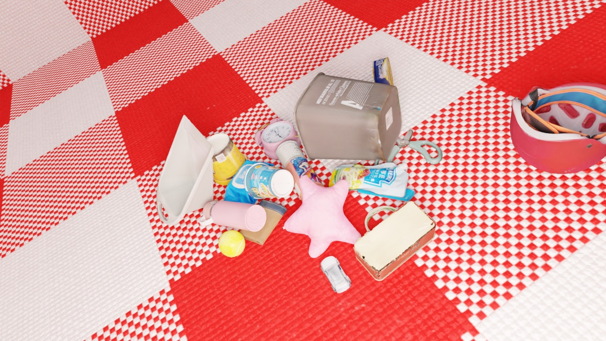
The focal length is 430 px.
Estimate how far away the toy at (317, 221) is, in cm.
101.3
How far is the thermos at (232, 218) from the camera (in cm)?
110.0
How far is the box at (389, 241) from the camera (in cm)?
90.9
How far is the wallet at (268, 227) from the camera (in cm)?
110.4
